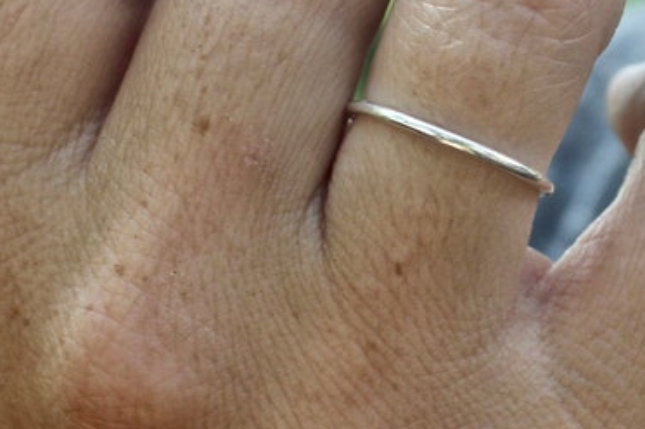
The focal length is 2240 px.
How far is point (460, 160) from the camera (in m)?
0.196
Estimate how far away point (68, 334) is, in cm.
20.4
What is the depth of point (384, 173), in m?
0.197
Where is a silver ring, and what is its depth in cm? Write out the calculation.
Position in the image: (453, 142)
Opposite edges: (350, 101), (552, 184)
Size in the image = √((552 - 350)² + (184 - 101)²) = 218 px
Actual size ≈ 1.9 cm
Depth = focal length · actual size / size in the image = 2240 · 1.9 / 218 = 19.5 cm
